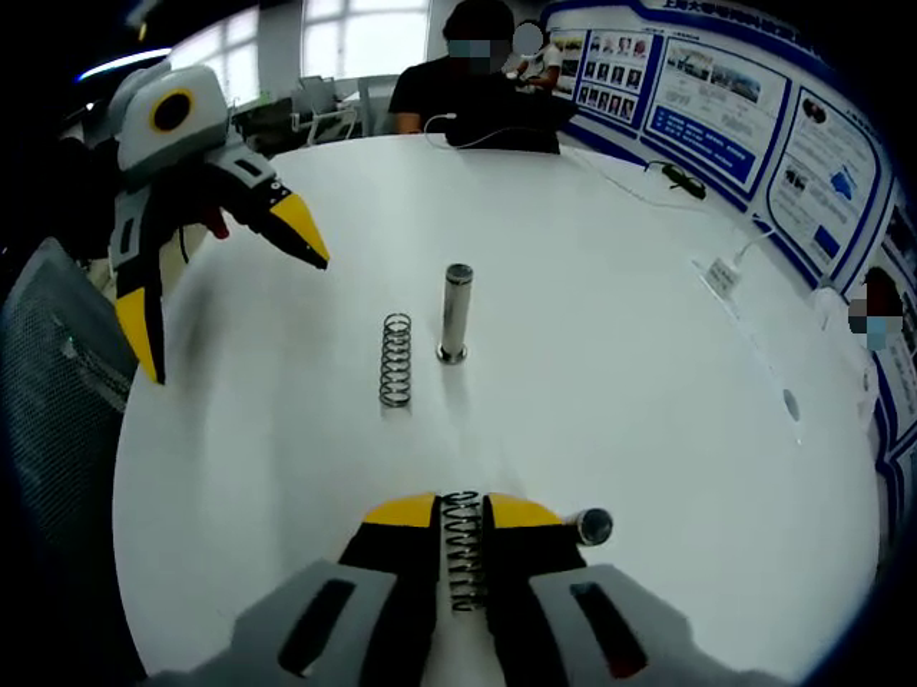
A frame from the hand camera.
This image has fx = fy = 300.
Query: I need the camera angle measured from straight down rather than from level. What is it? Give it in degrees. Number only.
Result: 39
